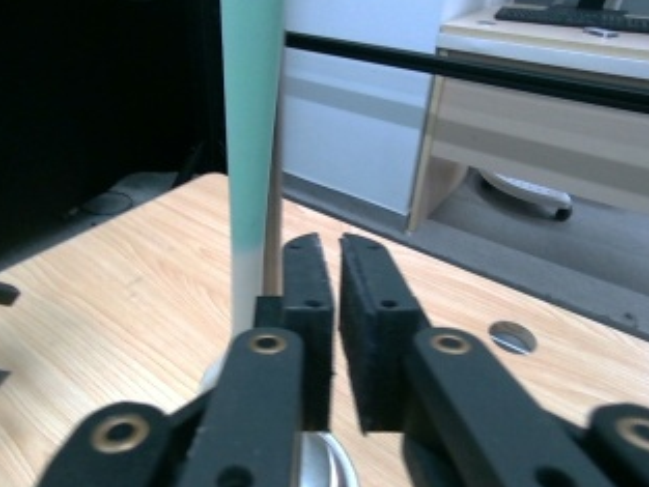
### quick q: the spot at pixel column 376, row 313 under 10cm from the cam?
yes

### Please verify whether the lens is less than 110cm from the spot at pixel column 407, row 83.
no

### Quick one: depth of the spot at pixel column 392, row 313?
The depth is 7.7cm.

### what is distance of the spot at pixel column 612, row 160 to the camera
That's 132.0cm.

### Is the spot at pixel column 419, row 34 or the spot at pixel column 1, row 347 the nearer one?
The spot at pixel column 1, row 347 is closer to the camera.

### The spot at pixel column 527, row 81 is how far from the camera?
Estimated at 106.8cm.

